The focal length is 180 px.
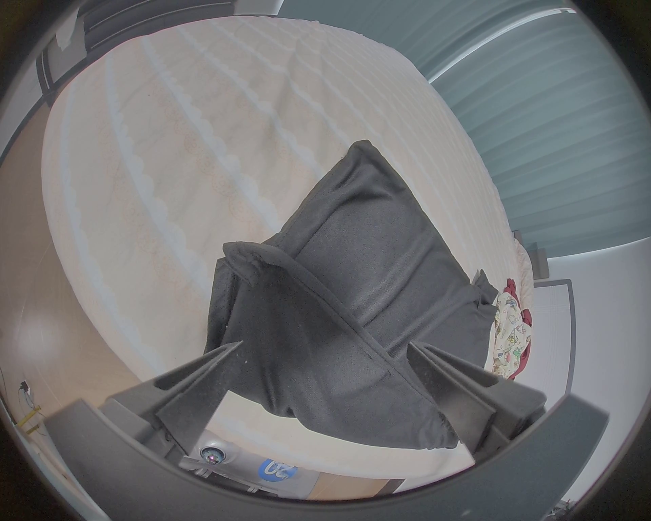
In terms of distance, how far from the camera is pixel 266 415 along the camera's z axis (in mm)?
121

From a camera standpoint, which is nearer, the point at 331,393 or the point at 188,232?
the point at 188,232

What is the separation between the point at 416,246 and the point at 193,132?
0.995 feet

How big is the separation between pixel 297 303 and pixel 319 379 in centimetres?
7.5

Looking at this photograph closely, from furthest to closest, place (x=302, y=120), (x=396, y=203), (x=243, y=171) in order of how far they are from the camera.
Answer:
(x=396, y=203) → (x=302, y=120) → (x=243, y=171)

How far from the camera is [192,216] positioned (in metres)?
0.12

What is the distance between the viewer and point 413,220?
0.24 metres

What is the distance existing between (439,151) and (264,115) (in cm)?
44.3

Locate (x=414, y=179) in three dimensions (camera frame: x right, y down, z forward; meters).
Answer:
(0.159, -0.143, 0.274)

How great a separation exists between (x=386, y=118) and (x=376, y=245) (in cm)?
27.5

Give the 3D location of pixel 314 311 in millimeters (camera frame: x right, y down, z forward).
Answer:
(-9, 45, 150)

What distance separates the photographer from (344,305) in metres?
0.17

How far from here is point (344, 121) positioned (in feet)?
0.71

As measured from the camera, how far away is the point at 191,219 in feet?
0.40

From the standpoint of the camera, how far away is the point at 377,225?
20.5 cm

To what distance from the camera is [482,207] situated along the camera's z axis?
49.2cm

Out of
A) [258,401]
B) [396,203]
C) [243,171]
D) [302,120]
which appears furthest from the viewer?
[396,203]

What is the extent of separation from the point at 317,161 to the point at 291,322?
0.17 metres

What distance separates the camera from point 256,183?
150 mm

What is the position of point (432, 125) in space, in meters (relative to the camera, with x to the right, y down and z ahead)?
(0.327, -0.409, 0.399)

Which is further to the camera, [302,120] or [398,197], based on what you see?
[398,197]

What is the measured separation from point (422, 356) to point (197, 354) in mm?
153
